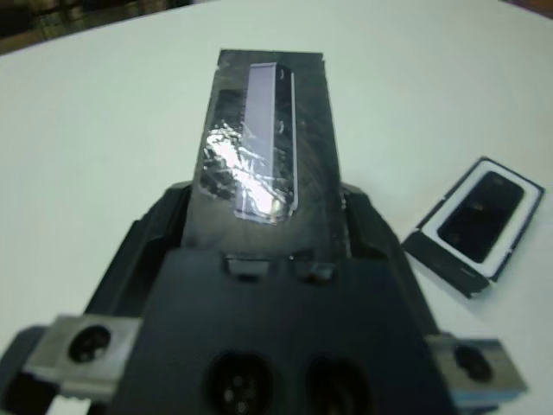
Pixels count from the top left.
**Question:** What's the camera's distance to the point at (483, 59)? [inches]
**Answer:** 13.9 inches.

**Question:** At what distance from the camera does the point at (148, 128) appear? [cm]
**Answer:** 26.0 centimetres.

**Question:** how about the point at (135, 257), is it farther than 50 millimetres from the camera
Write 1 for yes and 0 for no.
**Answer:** 1

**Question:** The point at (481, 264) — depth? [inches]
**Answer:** 6.3 inches.

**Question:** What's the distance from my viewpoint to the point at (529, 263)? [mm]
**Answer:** 173 millimetres.

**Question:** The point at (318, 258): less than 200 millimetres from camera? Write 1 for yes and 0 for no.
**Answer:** 1

